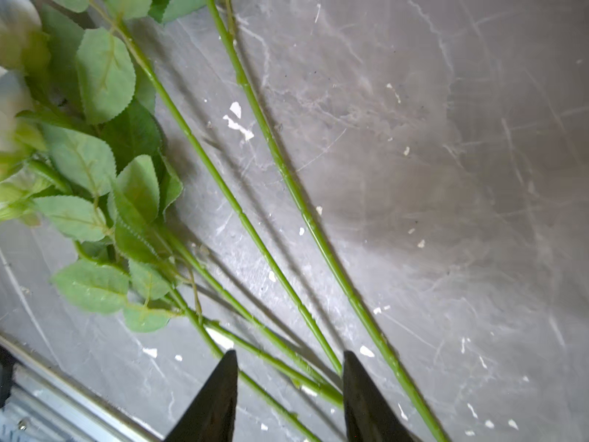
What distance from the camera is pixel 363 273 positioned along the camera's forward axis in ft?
0.535

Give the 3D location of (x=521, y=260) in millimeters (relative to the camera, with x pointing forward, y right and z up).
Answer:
(144, 127, -21)

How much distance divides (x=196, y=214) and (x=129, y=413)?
0.646ft

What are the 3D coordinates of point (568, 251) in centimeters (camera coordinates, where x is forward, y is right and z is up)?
(13.9, 14.7, -1.5)

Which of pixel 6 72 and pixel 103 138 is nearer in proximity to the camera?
pixel 6 72

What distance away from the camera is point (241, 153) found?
0.166m

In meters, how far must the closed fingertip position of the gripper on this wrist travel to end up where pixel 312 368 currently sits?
0.093

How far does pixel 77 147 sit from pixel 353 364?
18.8cm

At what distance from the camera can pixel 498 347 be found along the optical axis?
0.507 feet

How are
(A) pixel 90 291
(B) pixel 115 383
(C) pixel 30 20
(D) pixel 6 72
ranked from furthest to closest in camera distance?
(B) pixel 115 383 → (A) pixel 90 291 → (C) pixel 30 20 → (D) pixel 6 72

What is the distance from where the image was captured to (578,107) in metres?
0.128

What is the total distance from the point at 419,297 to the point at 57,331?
0.317m

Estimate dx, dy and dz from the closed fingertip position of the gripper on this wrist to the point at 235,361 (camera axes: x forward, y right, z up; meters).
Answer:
(-0.005, -0.019, 0.003)

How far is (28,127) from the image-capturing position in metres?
0.134

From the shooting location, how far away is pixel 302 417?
7.50 inches

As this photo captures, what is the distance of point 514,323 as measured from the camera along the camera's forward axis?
151 mm

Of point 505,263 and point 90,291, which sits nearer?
point 505,263

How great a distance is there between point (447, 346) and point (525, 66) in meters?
0.151

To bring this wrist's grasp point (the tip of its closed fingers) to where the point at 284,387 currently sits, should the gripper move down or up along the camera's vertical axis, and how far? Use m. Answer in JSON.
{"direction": "down", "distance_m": 0.067}

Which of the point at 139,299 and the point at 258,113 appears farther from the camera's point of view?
the point at 139,299

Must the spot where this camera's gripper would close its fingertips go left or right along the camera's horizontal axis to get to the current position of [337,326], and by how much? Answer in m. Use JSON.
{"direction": "right", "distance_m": 0.032}

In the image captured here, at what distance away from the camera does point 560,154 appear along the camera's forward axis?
13.3 centimetres

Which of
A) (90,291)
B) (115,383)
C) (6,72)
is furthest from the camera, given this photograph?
(115,383)

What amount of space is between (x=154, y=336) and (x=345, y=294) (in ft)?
0.537

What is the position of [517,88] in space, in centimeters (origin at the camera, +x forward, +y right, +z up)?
(13.2, 11.4, 6.3)

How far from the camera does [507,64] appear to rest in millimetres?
131

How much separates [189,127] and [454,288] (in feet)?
0.643
